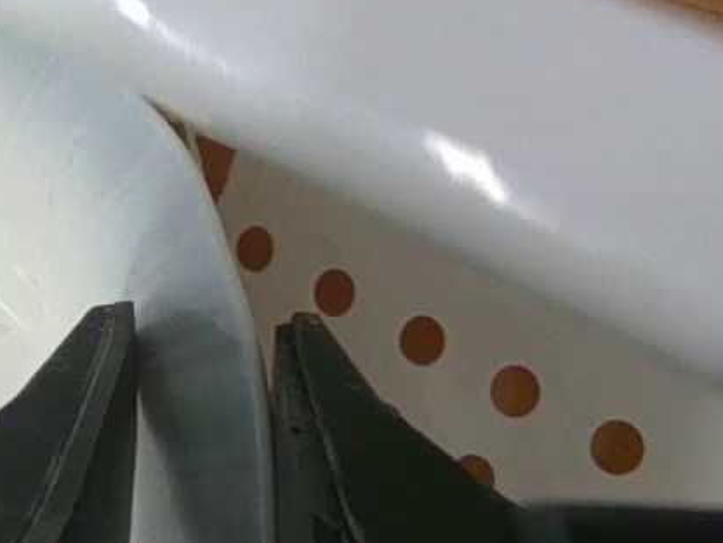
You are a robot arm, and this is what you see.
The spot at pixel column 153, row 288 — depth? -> Roughly 0.149 meters from the viewpoint.
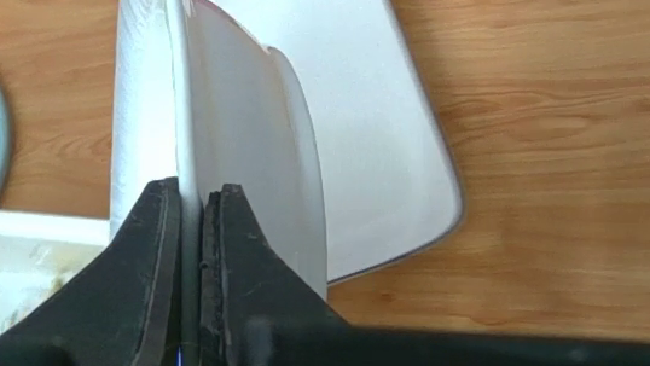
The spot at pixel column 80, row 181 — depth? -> Roughly 0.630 meters from the viewpoint.
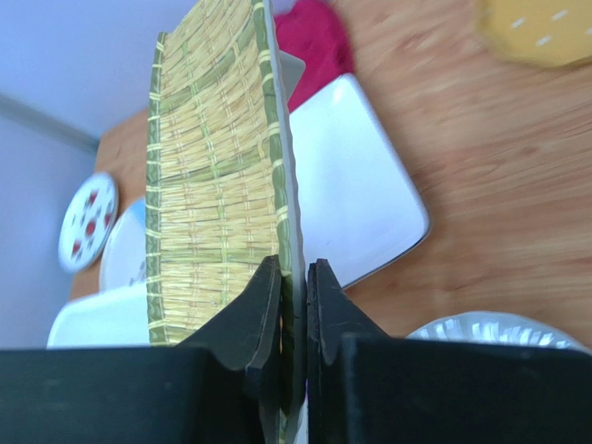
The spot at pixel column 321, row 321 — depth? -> Roughly 0.090 meters from the viewpoint.
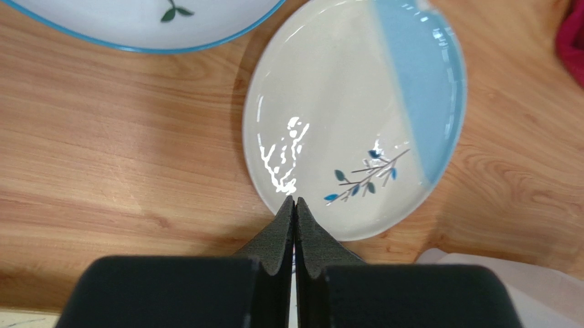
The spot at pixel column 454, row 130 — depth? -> Roughly 0.278 meters from the viewpoint.
